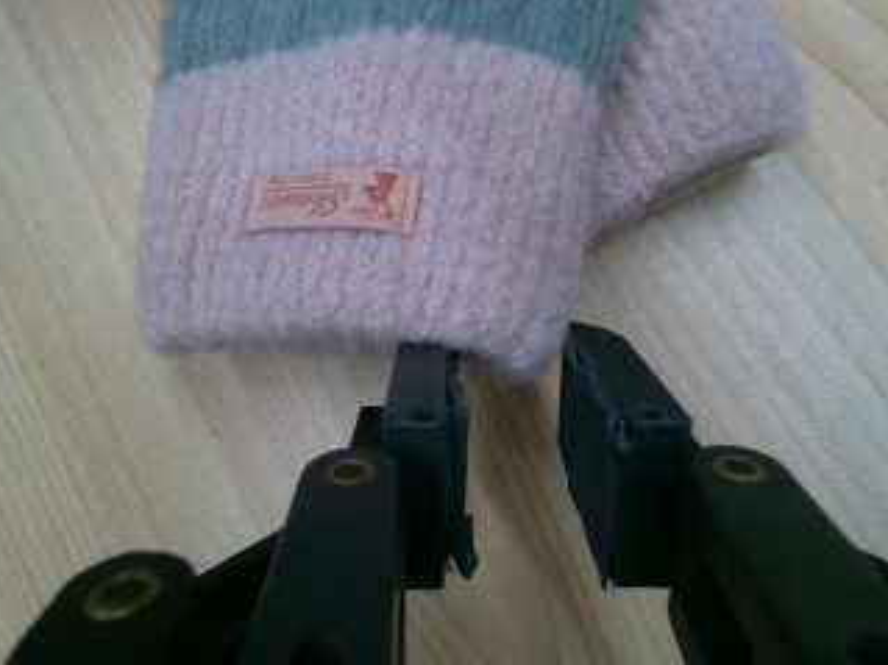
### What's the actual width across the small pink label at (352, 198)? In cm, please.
About 1.0 centimetres across.

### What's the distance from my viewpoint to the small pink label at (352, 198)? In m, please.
Maybe 0.102 metres.

